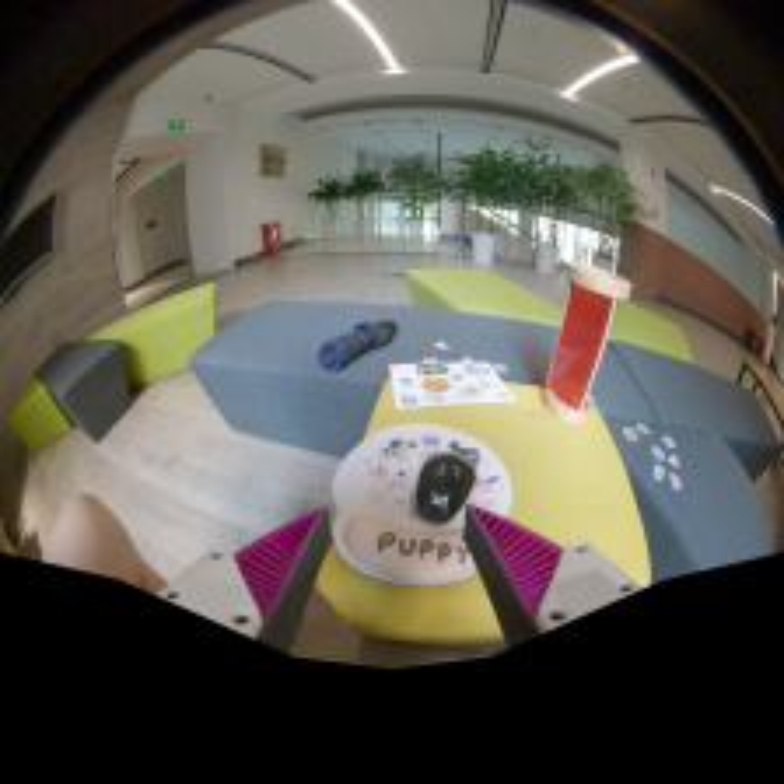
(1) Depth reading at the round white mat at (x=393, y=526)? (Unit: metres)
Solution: 0.308 m
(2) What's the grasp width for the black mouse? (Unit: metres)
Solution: 0.059 m
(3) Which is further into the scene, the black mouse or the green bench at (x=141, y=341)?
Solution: the green bench
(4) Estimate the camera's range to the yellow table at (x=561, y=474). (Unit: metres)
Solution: 0.374 m
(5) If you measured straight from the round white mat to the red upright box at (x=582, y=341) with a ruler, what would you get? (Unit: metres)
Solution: 0.382 m
